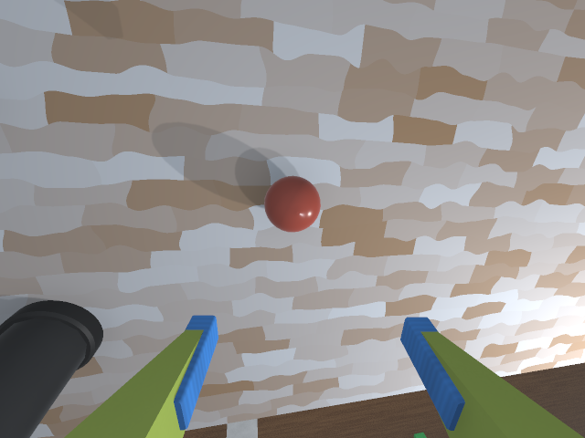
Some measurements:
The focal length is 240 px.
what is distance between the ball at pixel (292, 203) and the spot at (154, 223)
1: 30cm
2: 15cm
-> 2
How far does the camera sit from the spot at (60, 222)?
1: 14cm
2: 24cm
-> 2
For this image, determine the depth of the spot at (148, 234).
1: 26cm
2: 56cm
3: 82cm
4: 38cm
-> 1
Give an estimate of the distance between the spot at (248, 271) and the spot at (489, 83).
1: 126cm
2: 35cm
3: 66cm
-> 2
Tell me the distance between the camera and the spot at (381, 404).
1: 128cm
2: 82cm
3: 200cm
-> 3
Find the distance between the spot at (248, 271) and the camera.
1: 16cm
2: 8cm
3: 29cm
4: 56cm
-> 3
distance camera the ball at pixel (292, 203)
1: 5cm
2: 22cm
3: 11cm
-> 2
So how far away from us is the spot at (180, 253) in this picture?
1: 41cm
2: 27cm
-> 2
